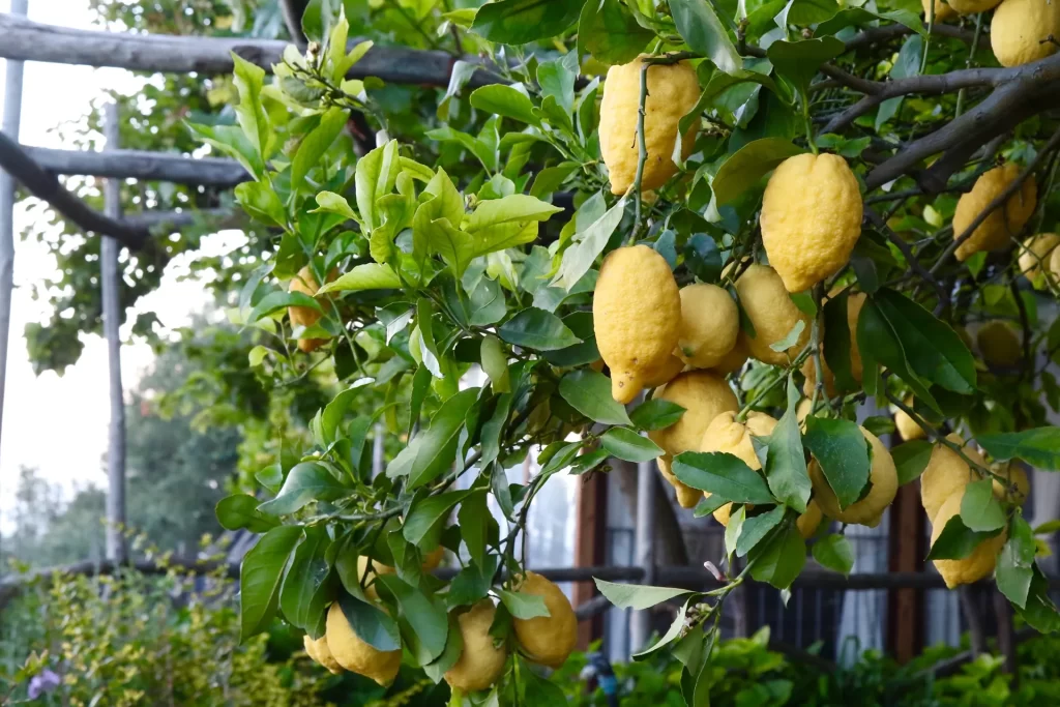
**The yellow lemon @ (635, 318), length end to end?**
11.1 cm

**Width of the yellow lemon @ (635, 318) please.**
6.2 cm

**How long is the cluster of lemons @ (472, 632) in actual size?**
24.0 cm

**Quick one: depth of the cluster of lemons @ (472, 632)?**
128.3 cm

**Along the viewing direction, how far away is the green leaf @ (788, 457)?**
105.2 cm

